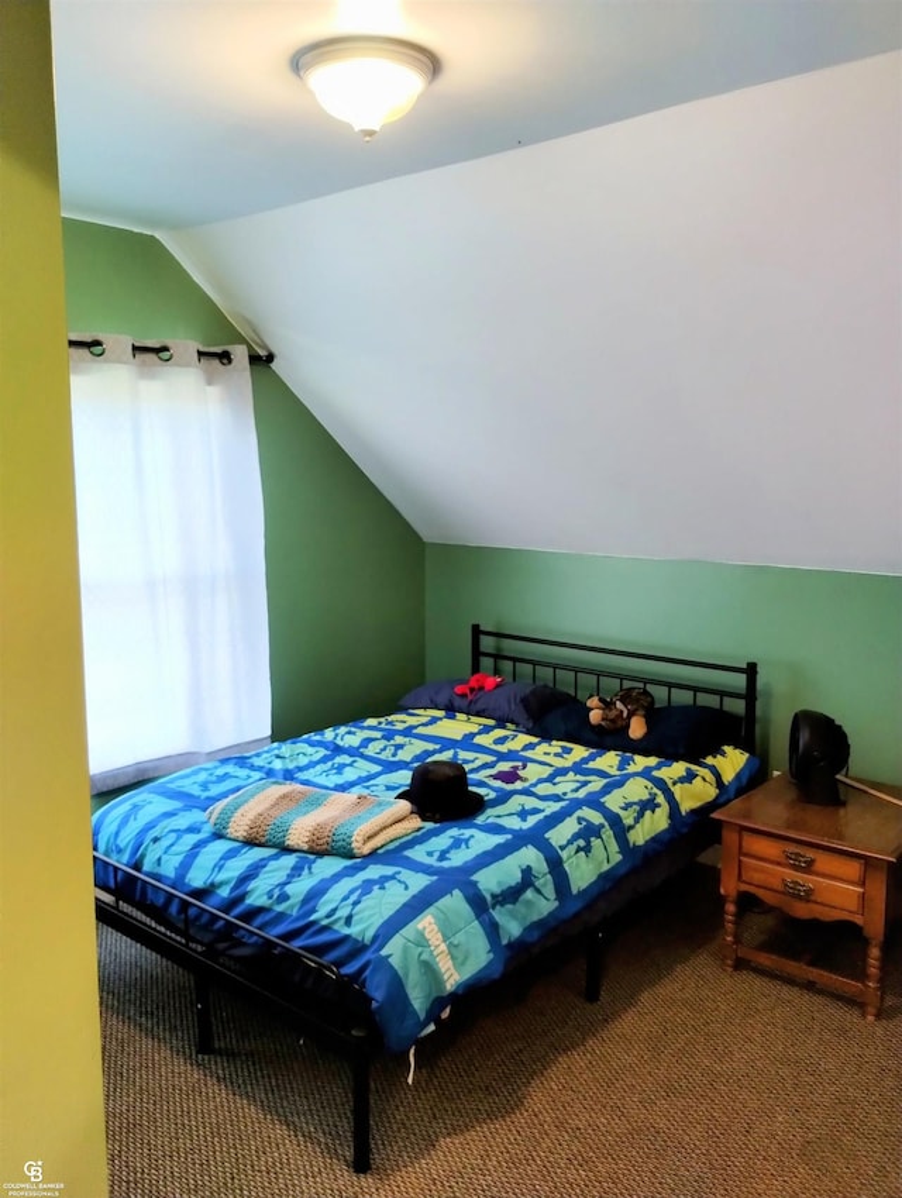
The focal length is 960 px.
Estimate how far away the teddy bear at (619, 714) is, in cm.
403.1
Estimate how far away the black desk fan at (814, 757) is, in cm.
335.4
